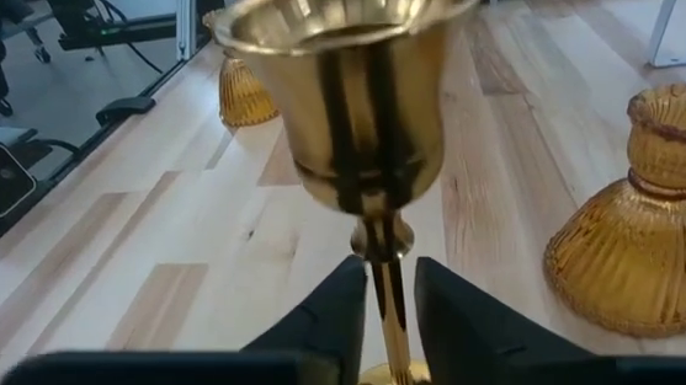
What distance separates pixel (x=251, y=337) from pixel (x=463, y=176) in cm? Tell me briefly. Close to 16.4 centimeters.
Compute the depth of pixel (x=251, y=337) in camera coordinates. Report lengths in cm. Tell me briefly. 19.2 centimeters from the camera.
Report the depth value at pixel (x=604, y=290). Report lengths in cm. Answer in a sentence. Pixel (x=604, y=290) sits about 16.3 centimeters away.
Pixel (x=463, y=176) and pixel (x=261, y=38): which of them is farther from the lens? Answer in a sentence. Pixel (x=463, y=176) is the farther one.
How far is pixel (x=604, y=290) to pixel (x=322, y=208) in cm? Tell me briefly. About 16.0 centimeters.
Distance of pixel (x=261, y=38) relative to pixel (x=585, y=35) in cm? Tell me briefly. Around 46.0 centimeters, point to point.
Please compare pixel (x=457, y=178) and pixel (x=585, y=35) and say which is nearer to the camera. Answer in a sentence. Pixel (x=457, y=178) is the nearer one.
